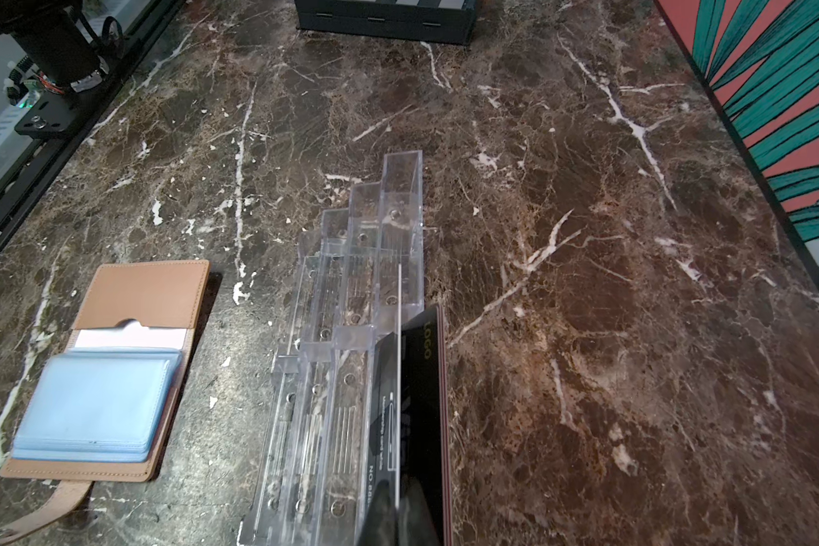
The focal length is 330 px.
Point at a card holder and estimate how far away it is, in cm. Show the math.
Location: (96, 405)
Endpoints: (29, 402), (163, 406)
Size in the image = √((163 - 29)² + (406 - 402)²) = 134 px
True size ≈ 9.9 cm
Depth = focal length · true size / size in the image = 330 · 9.9 / 134 = 24.4 cm
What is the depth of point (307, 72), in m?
0.425
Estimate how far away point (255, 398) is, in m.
0.238
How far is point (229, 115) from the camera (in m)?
0.392
